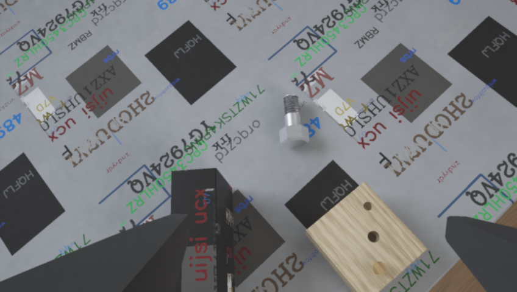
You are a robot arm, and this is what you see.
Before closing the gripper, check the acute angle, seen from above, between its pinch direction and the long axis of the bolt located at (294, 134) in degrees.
87°
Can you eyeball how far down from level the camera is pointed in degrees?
71°
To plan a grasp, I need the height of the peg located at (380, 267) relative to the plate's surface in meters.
0.008 m
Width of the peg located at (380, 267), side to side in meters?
0.010 m
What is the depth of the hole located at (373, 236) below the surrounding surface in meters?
0.014 m
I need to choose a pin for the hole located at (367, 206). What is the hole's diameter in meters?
0.008 m
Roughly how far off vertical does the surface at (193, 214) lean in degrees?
90°
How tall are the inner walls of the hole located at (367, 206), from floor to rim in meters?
0.006 m
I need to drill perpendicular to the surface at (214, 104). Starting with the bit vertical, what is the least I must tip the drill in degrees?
0°
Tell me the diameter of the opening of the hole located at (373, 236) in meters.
0.010 m
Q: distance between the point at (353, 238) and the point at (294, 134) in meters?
0.111 m
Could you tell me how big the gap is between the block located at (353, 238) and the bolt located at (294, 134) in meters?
0.065 m
